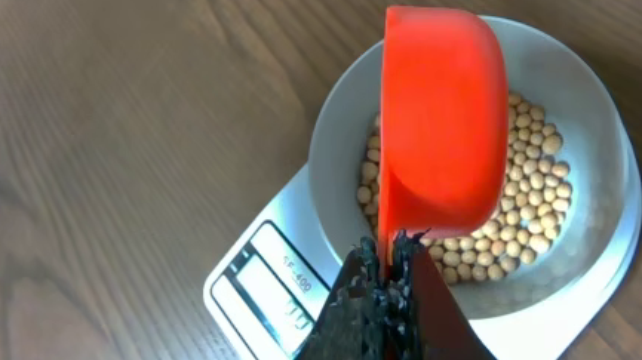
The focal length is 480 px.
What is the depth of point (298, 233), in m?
0.255
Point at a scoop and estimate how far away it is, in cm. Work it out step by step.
Pixel: (442, 65)
Edge pixels: (441, 236), (446, 9)
Size in pixels = √((446 − 441)² + (236 − 9)²) = 227 px
Real size ≈ 5.2 cm
Depth = focal length × real size ÷ size in pixels = 480 × 5.2 ÷ 227 = 11.0 cm
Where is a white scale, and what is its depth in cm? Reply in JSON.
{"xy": [270, 279], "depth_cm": 25.5}
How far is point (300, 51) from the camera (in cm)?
32.0
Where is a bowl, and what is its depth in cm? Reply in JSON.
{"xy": [550, 77], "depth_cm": 19.7}
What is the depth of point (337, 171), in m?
0.212
